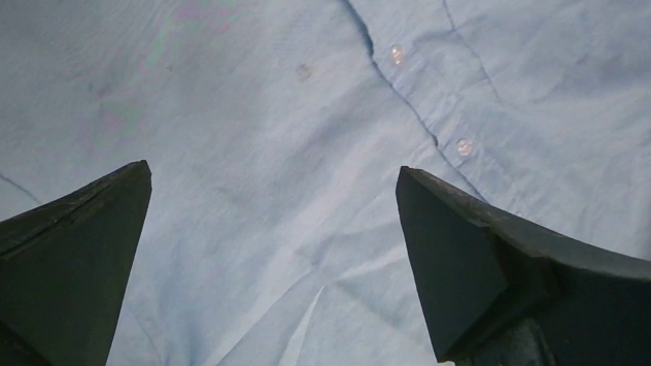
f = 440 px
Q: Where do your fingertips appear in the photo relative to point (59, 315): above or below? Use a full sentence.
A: In the photo, the fingertips are above point (59, 315).
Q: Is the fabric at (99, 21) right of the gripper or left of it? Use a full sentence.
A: In the photo, the fabric at (99, 21) is found to the left of the gripper.
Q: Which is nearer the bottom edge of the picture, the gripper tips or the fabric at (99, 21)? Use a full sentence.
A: The gripper tips are closer to the bottom edge than the fabric at (99, 21).
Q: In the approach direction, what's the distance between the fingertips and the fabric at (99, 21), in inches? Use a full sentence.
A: Ignoring sideways offset, the fabric at (99, 21) is ahead of the fingertips along the approach axis by 3.8 in.
